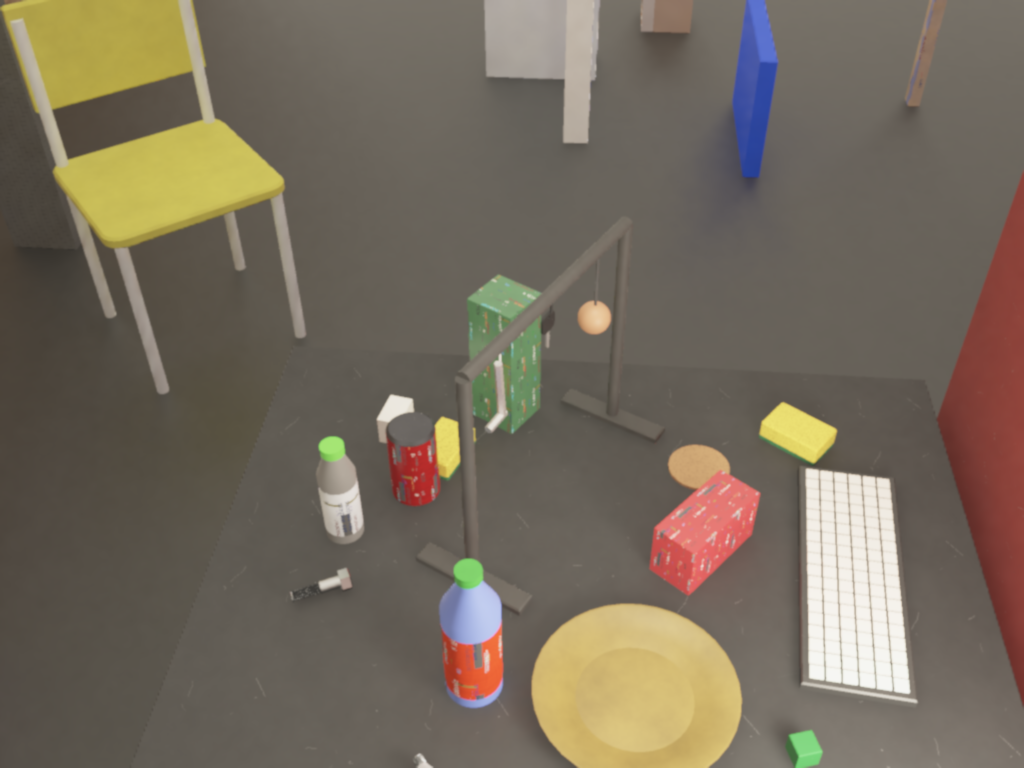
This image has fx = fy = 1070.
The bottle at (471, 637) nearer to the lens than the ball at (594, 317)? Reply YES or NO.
YES
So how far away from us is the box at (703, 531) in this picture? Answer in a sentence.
From the lens, the box at (703, 531) is about 1.32 m away.
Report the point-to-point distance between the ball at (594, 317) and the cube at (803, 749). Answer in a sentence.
Between the ball at (594, 317) and the cube at (803, 749), the distance is 0.57 m.
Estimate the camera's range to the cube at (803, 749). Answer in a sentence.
From the viewpoint of this photo, the cube at (803, 749) is 1.16 m away.
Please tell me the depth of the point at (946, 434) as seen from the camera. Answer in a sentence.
The point at (946, 434) is at a depth of 1.67 m.
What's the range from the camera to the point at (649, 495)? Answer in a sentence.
The distance between the camera and the point at (649, 495) comes out to 1.47 m.
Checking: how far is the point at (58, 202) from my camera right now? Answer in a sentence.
Seen from the camera, the point at (58, 202) lies at a depth of 3.03 m.
